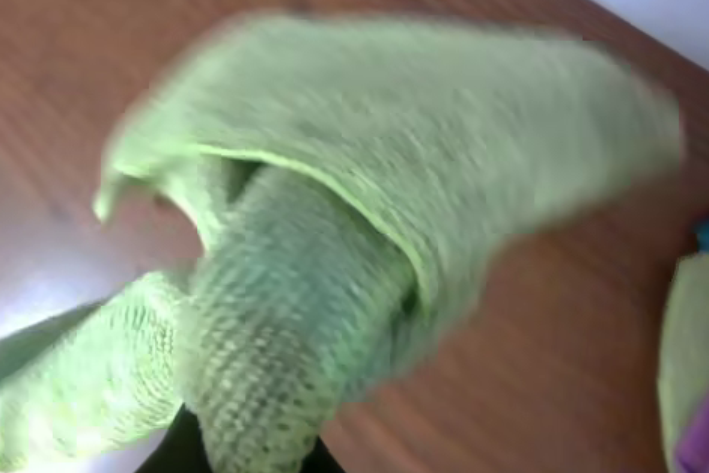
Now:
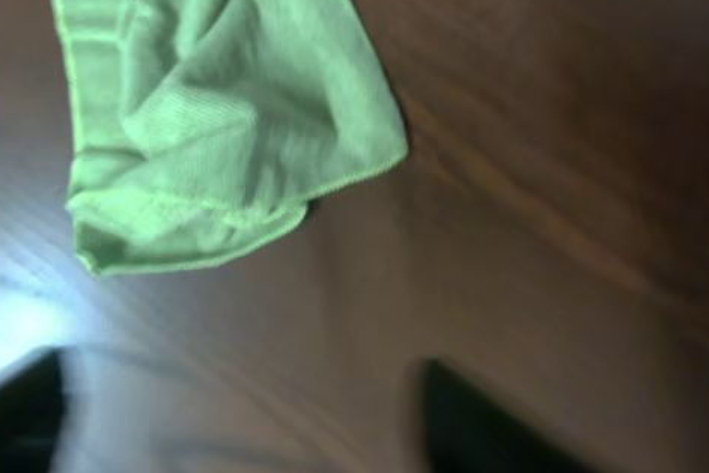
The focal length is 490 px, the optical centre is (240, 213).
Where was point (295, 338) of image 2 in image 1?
out of view
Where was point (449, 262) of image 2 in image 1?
out of view
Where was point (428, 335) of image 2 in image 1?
out of view
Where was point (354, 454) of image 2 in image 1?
out of view
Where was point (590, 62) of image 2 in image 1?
[476, 344]
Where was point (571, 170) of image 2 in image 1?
[455, 438]
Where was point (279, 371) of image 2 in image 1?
out of view
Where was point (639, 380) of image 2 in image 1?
out of view
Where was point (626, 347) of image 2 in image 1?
out of view
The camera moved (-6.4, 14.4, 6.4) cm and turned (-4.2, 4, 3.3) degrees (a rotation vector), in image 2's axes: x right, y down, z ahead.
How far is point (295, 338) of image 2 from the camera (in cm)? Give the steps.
Same point in image 1: out of view, so can't triangulate
Depth ≈ 28.9 cm
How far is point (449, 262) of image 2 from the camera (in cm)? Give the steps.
Same point in image 1: out of view, so can't triangulate
Depth ≈ 28.6 cm
